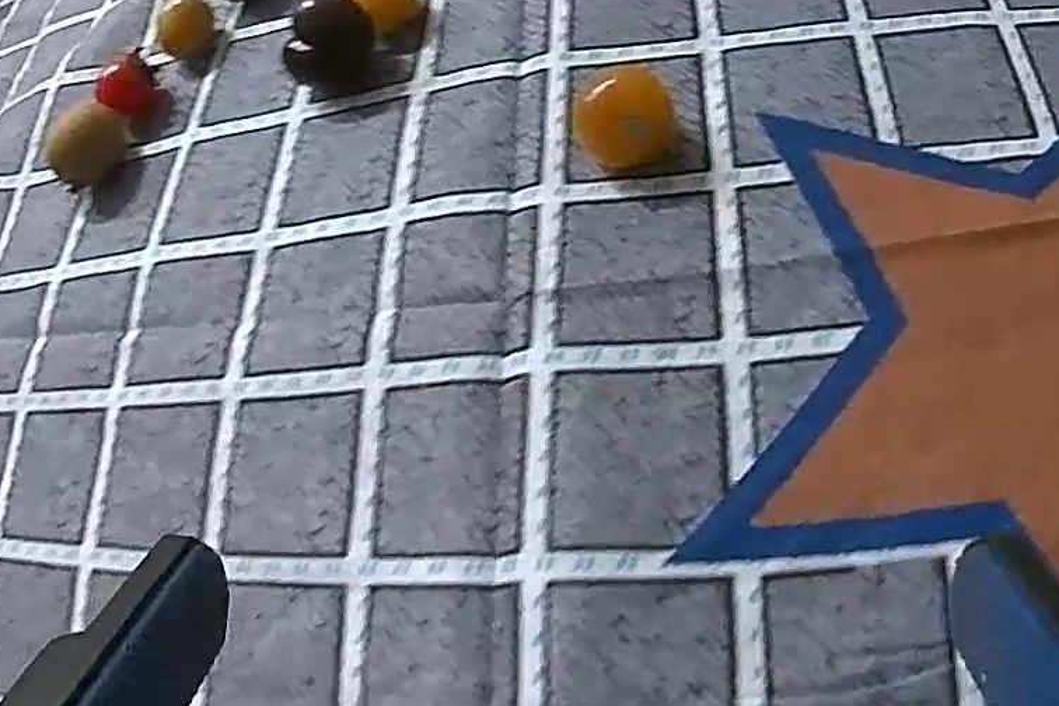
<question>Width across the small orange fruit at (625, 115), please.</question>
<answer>Approx. 23 mm.</answer>
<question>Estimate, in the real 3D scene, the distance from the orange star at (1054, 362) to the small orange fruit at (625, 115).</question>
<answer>Approx. 105 mm.</answer>
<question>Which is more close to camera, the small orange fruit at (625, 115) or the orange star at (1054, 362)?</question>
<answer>The orange star.</answer>
